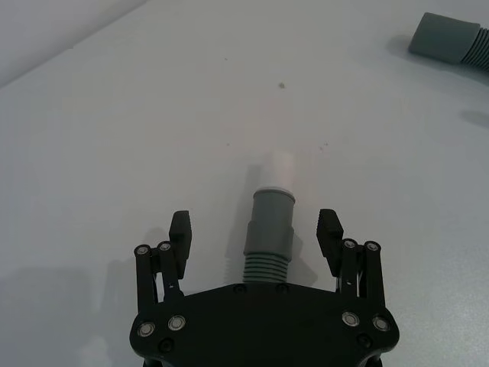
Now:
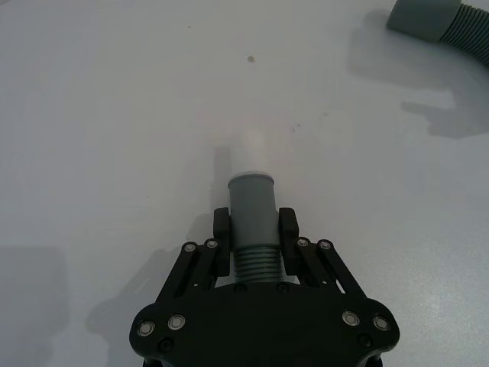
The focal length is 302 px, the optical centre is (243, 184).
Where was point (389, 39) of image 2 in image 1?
[411, 62]
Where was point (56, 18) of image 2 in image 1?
[111, 56]
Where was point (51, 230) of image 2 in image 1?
[110, 239]
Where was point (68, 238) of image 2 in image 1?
[124, 247]
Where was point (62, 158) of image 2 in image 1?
[117, 177]
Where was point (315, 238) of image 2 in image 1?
hidden
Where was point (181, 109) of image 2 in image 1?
[220, 132]
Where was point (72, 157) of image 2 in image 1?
[126, 175]
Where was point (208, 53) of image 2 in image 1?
[243, 82]
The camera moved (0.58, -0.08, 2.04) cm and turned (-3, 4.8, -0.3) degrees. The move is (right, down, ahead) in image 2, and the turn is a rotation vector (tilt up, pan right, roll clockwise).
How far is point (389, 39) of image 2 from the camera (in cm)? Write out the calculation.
In image 1: (411, 62)
Lens distortion: small
With the camera's turn undone = (411, 62) rotated by (3, -4.8, 0.3) degrees = (383, 50)
Parallax in y = 50 - 39 = 11 px
Pixels from centre = 50 - 184 = -134 px
Depth = (focal length * move down - pixels from centre * move ahead) / parallax = (302 * (-0.08) - (-134) * 2.04) / 11 = (-24.16 - (-273.36)) / 11 = 249.2 / 11 = 22.7 cm
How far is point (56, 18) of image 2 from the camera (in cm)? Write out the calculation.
In image 1: (111, 56)
Lens distortion: small
With the camera's turn undone = (111, 56) rotated by (3, -4.8, 0.3) degrees = (77, 30)
Parallax in x = 77 - 56 = 21 px
Pixels from centre = 77 - 243 = -166 px
Depth = (focal length * move right - pixels from centre * move ahead) / parallax = (302 * 0.58 - (-166) * 2.04) / 21 = (175.16 - (-338.64)) / 21 = 513.8 / 21 = 24.5 cm
